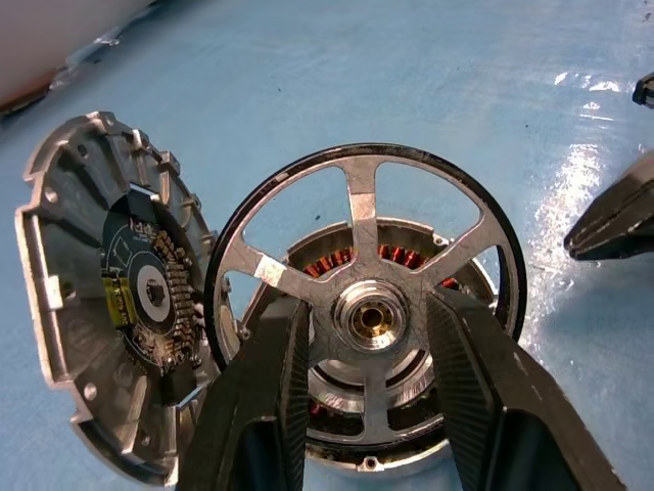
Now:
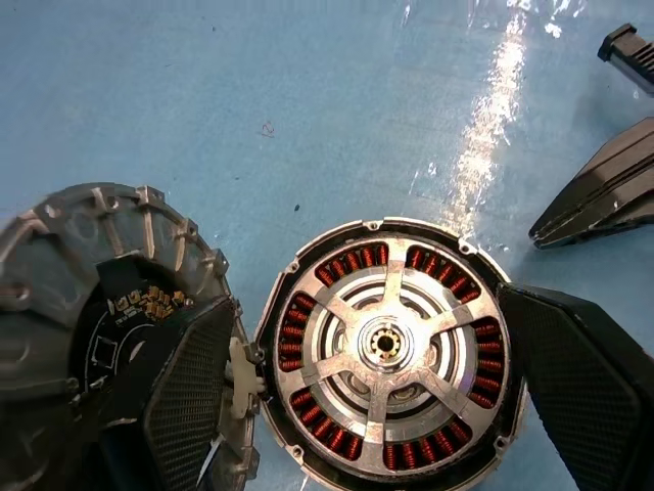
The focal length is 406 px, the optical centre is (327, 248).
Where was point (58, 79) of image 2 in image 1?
[154, 119]
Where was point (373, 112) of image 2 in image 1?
hidden
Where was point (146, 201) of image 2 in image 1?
moved
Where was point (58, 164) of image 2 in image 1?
hidden
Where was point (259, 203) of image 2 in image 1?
[301, 220]
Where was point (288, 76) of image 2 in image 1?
[346, 123]
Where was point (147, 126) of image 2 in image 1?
[217, 155]
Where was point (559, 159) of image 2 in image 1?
hidden
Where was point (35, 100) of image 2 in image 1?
hidden
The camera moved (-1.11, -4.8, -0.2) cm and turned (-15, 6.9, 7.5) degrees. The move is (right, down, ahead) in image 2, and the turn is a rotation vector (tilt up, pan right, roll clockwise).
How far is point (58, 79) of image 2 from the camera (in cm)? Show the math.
Match in image 1: (154, 119)
Lens distortion: small
Without the rotation = (154, 119) rotated by (15, -6.9, -7.5) degrees = (38, 8)
Parallax in y = 8 - 79 = -71 px
Pixels from centre = 8 - 248 = -240 px
Depth = (focal length * move down - pixels from centre * move ahead) / parallax = (406 * (-4.8) - (-240) * (-0.2)) / (-71) = (-1948.8 - 48) / (-71) = -1996.8 / (-71) = 28.1 cm
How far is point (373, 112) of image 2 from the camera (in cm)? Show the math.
Match in image 1: hidden, so can't triangulate
Estimated depth: about 23.1 cm
